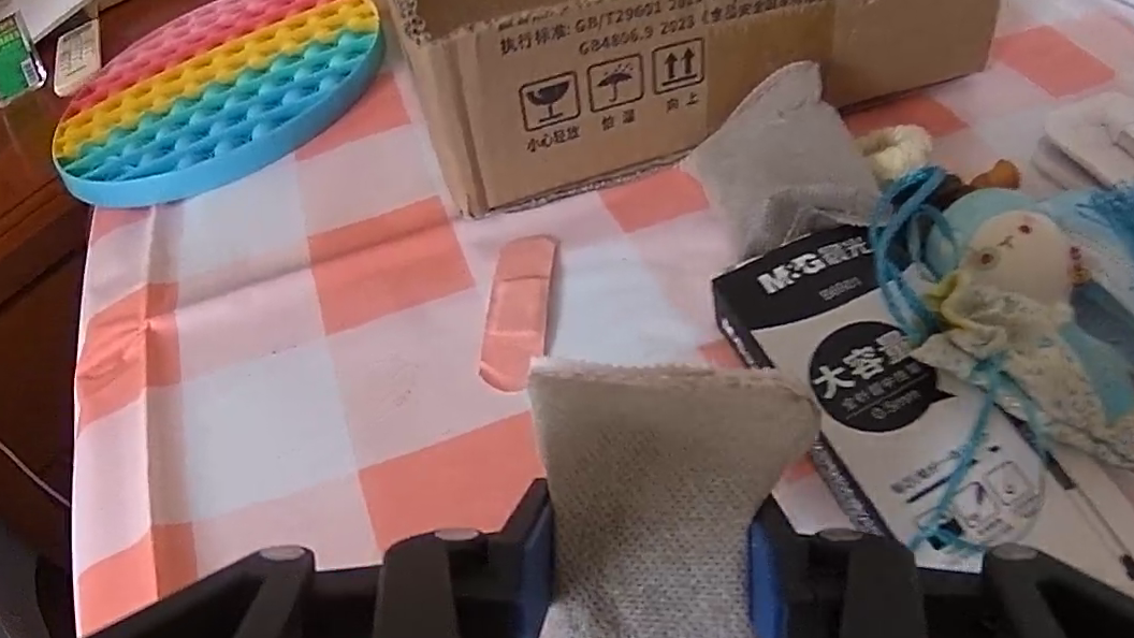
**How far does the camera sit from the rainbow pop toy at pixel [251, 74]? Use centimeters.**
35.9cm.

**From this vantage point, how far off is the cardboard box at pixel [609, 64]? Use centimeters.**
26.7cm.

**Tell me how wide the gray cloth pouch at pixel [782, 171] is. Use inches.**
2.1in.

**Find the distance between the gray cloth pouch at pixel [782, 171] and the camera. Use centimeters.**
25.8cm.

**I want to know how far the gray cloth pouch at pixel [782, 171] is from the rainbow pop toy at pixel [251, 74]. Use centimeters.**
27.6cm.

